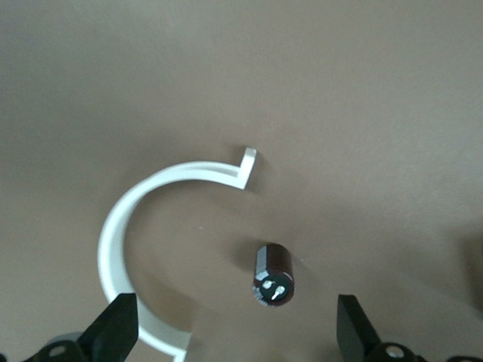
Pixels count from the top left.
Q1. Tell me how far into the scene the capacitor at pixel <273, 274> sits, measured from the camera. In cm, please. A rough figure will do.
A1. 23 cm

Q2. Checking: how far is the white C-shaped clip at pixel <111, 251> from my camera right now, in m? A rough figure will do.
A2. 0.26 m

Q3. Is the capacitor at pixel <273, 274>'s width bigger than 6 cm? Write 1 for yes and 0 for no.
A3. 0

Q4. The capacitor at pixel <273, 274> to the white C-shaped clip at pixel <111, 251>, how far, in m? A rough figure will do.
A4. 0.13 m

